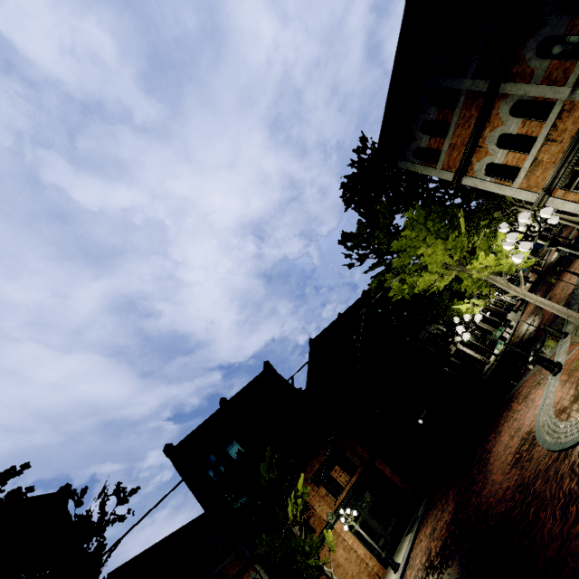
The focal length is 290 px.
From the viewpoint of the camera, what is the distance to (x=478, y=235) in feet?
63.8

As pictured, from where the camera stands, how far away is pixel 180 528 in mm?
16000

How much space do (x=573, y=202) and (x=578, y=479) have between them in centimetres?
837

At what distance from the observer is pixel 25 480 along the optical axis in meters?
73.1

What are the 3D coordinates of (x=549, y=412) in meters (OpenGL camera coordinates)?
(8.43, -4.00, -9.38)

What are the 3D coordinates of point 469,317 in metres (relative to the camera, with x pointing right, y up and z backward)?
(7.24, -1.15, -11.67)

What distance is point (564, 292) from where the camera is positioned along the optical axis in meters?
17.0

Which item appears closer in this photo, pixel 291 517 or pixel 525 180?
pixel 525 180

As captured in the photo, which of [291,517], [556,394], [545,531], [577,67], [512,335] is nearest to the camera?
[545,531]

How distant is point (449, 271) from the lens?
12.5m

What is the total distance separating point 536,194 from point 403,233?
4.50m

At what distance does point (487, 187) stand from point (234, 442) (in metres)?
22.8

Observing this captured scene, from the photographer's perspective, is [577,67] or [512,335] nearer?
[577,67]

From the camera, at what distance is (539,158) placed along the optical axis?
973 cm

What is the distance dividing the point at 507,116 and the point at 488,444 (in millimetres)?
13925

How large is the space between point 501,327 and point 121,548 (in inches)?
4309

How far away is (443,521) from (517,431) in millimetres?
5777

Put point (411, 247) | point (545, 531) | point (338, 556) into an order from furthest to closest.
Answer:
1. point (338, 556)
2. point (411, 247)
3. point (545, 531)

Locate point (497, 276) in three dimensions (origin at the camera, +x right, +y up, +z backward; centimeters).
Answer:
(813, 51, -1134)

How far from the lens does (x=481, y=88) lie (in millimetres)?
9773

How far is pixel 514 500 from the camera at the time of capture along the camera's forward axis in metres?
8.39

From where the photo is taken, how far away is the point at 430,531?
565 inches

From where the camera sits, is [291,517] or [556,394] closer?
[556,394]
